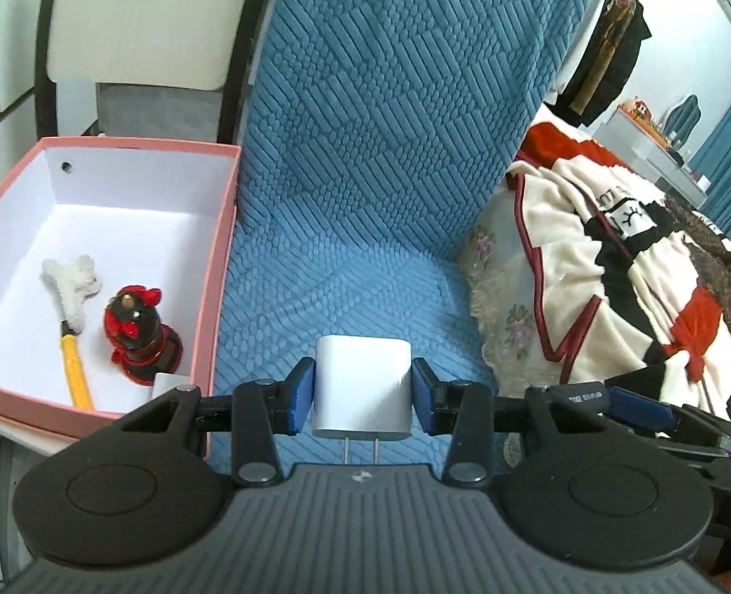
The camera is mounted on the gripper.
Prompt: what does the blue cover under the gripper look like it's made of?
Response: It looks like quilted fabric with a textured stitched pattern.

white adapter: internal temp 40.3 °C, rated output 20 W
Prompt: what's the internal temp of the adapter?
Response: 40.3 °C

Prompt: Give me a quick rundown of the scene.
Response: A dark gripper with blue pads is holding a white two-prong plug adapter over a blue quilted cover. To the left is an open pink-rimmed box with a few small items in it, and to the right is a heap of patterned fabric. Hanging clothes and a white cabinet or dresser show in the top right background.

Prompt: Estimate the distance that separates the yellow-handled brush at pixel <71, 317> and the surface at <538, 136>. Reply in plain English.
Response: Just about 721 millimetres.

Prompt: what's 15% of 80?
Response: 15% of 80 is 12.

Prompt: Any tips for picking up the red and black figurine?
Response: Grip it gently around the body and avoid squeezing the knobbly bits on its head, since they could be fragile.

